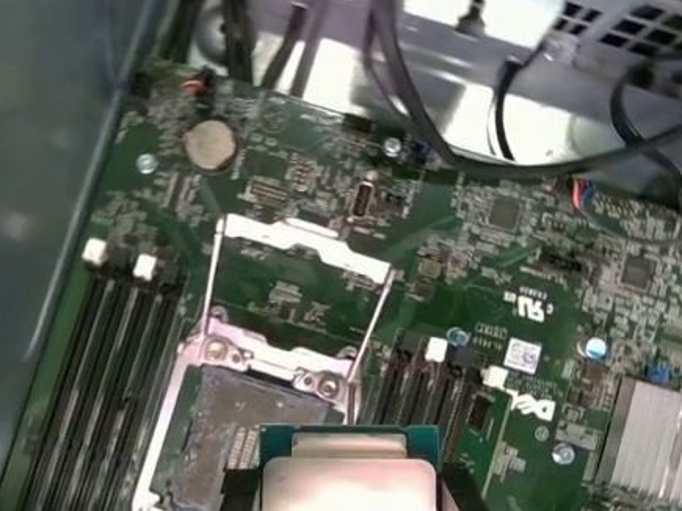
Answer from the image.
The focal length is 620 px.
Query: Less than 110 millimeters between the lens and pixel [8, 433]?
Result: no
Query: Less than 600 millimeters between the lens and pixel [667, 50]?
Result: yes
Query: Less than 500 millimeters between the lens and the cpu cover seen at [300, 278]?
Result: yes
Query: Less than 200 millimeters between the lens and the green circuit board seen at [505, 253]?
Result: no
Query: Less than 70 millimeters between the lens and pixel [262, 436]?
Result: no
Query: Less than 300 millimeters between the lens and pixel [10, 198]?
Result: yes
